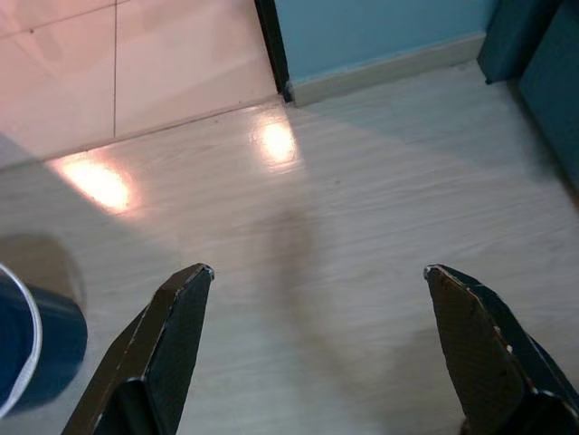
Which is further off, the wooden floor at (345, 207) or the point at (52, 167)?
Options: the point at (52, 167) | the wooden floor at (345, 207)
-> the point at (52, 167)
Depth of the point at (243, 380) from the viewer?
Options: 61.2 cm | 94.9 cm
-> 61.2 cm
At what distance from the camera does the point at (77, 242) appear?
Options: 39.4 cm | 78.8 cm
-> 78.8 cm
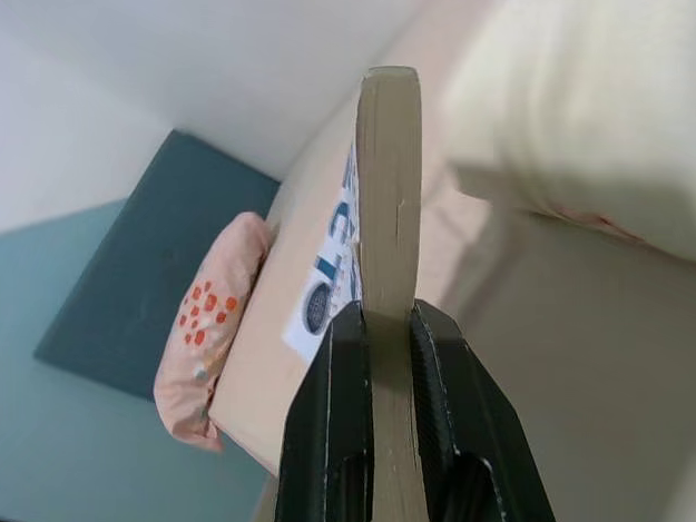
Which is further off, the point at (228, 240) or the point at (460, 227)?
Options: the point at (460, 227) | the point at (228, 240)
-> the point at (228, 240)
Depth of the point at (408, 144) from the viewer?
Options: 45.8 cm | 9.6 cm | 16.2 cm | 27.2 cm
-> 9.6 cm
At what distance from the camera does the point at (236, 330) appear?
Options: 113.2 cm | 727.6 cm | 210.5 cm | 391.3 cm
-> 113.2 cm
